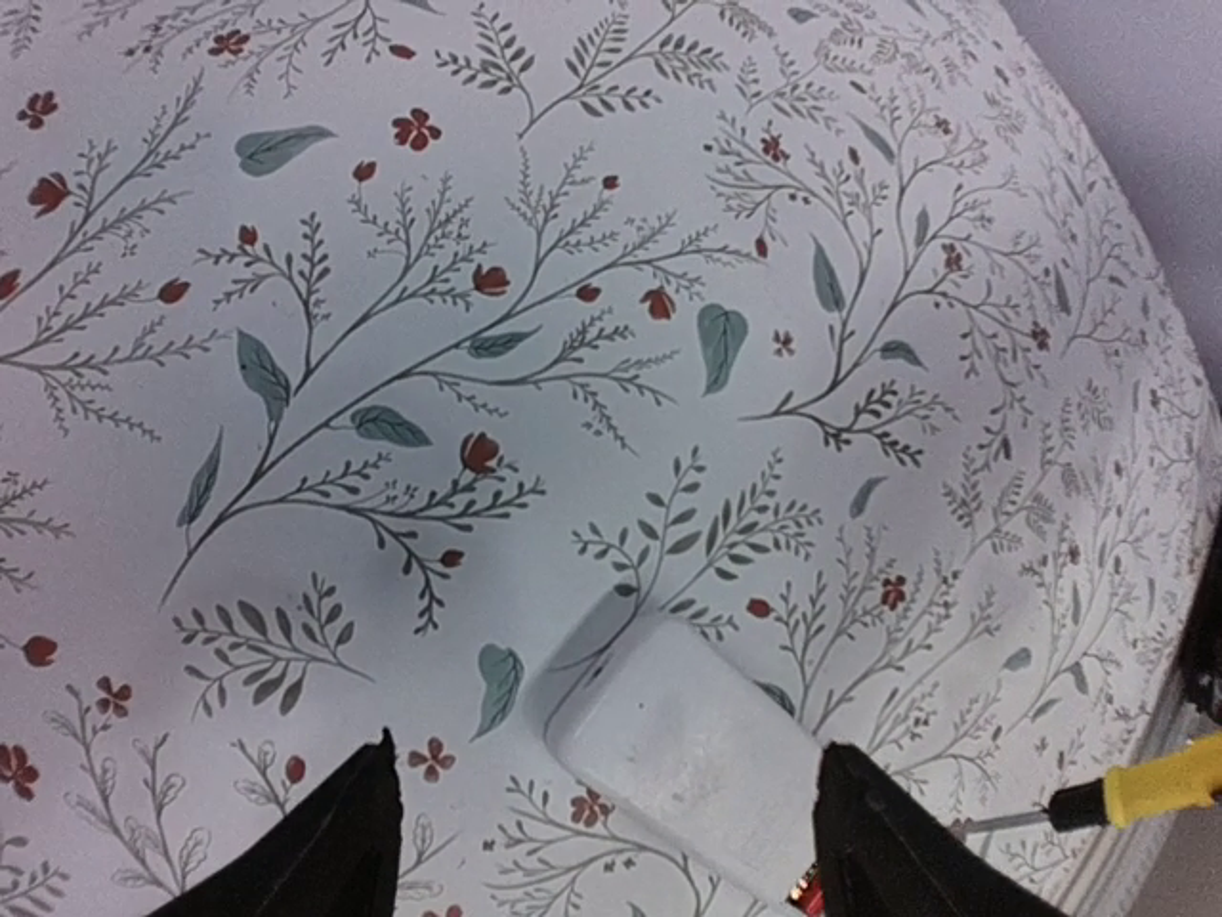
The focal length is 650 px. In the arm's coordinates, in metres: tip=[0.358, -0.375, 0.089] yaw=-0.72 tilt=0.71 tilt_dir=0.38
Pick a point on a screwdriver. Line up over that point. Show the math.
Screwdriver: at (1114, 807)
Going straight down, the gripper lands at: (497, 686)
Error right in the image: about 0.136 m
Error up in the image: about -0.037 m
Image right, in the arm's axes = (cos(yaw), sin(yaw)) = (cos(-0.72), sin(-0.72)) = (0.752, -0.659)
Image up, in the arm's axes = (-sin(yaw), cos(yaw)) = (0.659, 0.752)
Move = error right * image right + error up * image up = 0.136 * (0.752, -0.659) + (-0.037) * (0.659, 0.752) = (0.078, -0.117) m
Goal = tip + move = (0.358, -0.375) + (0.078, -0.117) = (0.436, -0.492) m
Length of the move = sqrt(0.078^2 + (-0.117)^2) = 0.141 m
Lined up before moving (within 0.02 m)? 0.141 >= 0.02, so no
